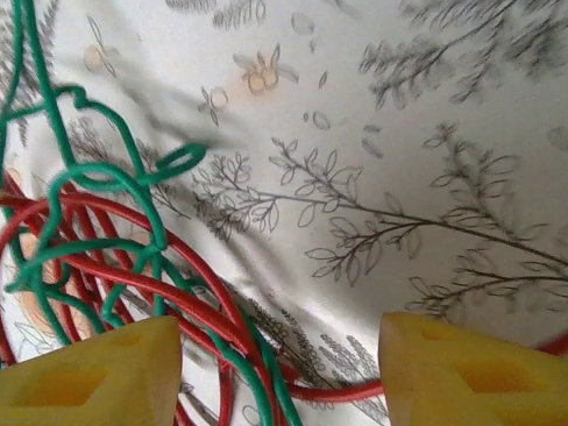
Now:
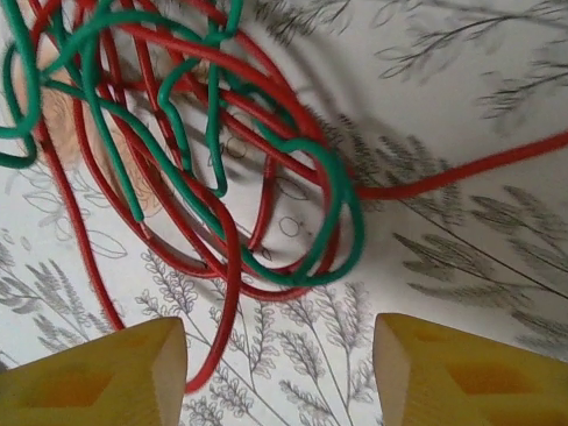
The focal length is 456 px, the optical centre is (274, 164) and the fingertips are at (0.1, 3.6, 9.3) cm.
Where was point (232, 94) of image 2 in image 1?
[177, 295]
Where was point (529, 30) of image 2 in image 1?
[446, 237]
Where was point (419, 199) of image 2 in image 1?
[367, 401]
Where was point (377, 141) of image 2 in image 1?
[319, 338]
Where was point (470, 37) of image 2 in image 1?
[391, 241]
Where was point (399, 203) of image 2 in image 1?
[349, 403]
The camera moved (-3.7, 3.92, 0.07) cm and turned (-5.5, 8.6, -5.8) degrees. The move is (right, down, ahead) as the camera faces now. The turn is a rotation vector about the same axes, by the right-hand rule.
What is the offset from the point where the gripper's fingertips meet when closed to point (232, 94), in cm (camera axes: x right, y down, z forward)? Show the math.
Match in image 1: (177, 295)
Lens distortion: small
With the camera's turn undone = (177, 295) rotated by (5.5, -8.6, 5.8) degrees = (95, 240)
Shift in y = 240 - 94 = 146 px
Pixels from centre = 240 - 164 = 76 px
Depth = (focal length · move down - pixels from centre · move ahead) / shift = (456 · 3.92 - 76 · 0.07) / 146 = (1787.52 - 5.32) / 146 = 1782.2 / 146 = 12.2 cm
Right of the camera = (x - centre x) · depth / focal length = (232 - 274) · 12.2 / 456 = -1.1 cm
Down from the camera = (y - centre y) · depth / focal length = (94 - 164) · 12.2 / 456 = -1.9 cm
From the fingertips = (right, down, depth) - fingertips = (-1.1, -1.9, 12.2) - (0.1, 3.6, 9.3) = (-1.2, -5.5, 2.9) cm
If I closed now, would that point be between the fingertips? no
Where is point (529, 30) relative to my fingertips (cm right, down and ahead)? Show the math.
Match in image 1: (446, 237)
Lens distortion: small
With the camera's turn undone = (446, 237) rotated by (5.5, -8.6, 5.8) degrees = (364, 203)
Shift in y = 203 - 30 = 173 px
Pixels from centre = 203 - 164 = 39 px
Depth = (focal length · move down - pixels from centre · move ahead) / shift = (456 · 3.92 - 39 · 0.07) / 173 = (1787.52 - 2.73) / 173 = 1784.79 / 173 = 10.3 cm
Right of the camera = (x - centre x) · depth / focal length = (529 - 274) · 10.3 / 456 = 5.8 cm
Down from the camera = (y - centre y) · depth / focal length = (30 - 164) · 10.3 / 456 = -3.0 cm
From the fingertips = (right, down, depth) - fingertips = (5.8, -3.0, 10.3) - (0.1, 3.6, 9.3) = (5.7, -6.6, 1.0) cm
If I closed now, would that point be between the fingertips? no
